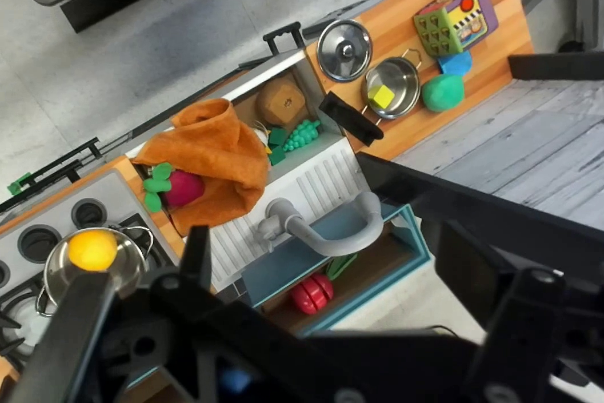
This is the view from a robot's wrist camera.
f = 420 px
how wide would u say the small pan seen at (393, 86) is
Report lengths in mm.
94 mm.
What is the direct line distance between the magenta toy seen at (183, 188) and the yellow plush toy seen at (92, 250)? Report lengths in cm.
17.2 cm.
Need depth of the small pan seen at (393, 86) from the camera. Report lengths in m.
0.683 m.
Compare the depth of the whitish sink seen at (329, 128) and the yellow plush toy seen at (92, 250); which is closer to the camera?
The yellow plush toy.
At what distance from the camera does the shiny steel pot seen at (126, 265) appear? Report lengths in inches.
22.3 in.
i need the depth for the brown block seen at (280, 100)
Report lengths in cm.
69.4 cm.
